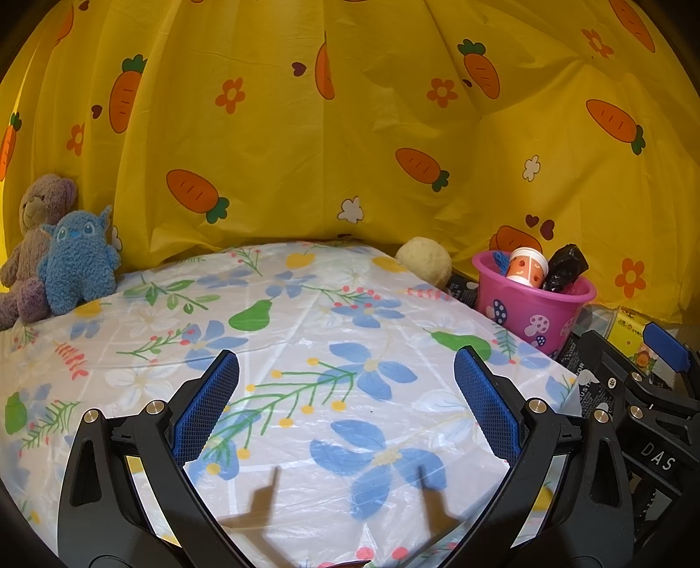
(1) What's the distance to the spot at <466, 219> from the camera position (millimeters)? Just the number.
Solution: 697
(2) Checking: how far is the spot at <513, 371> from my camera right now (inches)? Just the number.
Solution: 10
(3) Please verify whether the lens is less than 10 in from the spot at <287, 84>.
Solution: No.
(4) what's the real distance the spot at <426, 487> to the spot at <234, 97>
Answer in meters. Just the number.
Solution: 0.67
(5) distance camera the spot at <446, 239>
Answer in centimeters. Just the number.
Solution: 74
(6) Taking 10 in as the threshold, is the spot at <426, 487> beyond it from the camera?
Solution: No.
